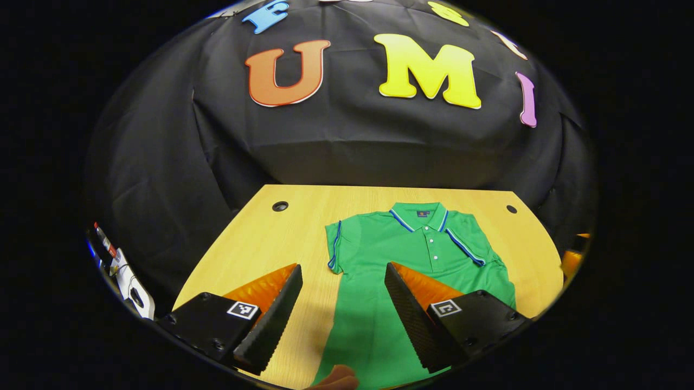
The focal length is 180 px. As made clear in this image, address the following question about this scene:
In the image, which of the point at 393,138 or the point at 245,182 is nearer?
the point at 393,138

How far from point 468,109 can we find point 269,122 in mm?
652

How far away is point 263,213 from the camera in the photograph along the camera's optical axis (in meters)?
0.48

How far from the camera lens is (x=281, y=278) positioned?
11.5cm

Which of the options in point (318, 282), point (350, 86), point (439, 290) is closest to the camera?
point (439, 290)

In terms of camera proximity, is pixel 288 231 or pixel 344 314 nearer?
pixel 344 314

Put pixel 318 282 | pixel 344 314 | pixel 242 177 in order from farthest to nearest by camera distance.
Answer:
pixel 242 177 → pixel 318 282 → pixel 344 314

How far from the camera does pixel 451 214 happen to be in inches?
16.91

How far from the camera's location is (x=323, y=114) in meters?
0.46

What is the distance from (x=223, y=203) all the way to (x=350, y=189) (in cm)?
55.8

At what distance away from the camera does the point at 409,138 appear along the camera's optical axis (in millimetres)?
471

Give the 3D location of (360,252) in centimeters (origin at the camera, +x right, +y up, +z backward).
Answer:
(3.1, -12.7, -34.6)

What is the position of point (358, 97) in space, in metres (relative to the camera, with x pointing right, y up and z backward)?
(0.037, 0.333, -0.421)

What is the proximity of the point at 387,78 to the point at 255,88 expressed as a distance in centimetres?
42.5

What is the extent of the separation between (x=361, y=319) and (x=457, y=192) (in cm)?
55.3

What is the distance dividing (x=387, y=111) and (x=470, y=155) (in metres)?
0.33

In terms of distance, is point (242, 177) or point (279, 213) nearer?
point (279, 213)

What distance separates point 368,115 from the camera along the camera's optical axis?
44.8 centimetres

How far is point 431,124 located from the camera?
0.43 m

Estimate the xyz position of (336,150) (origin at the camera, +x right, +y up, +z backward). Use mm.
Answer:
(-28, 174, -527)

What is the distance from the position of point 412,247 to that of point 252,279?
1.144 ft

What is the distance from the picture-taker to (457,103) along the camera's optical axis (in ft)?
1.22

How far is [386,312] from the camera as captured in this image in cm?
22.0
